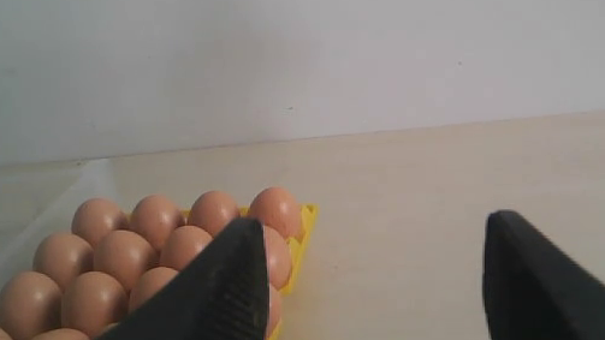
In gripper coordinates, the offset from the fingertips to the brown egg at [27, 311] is 8 inches to the left, 7 inches down and 8 inches forward.
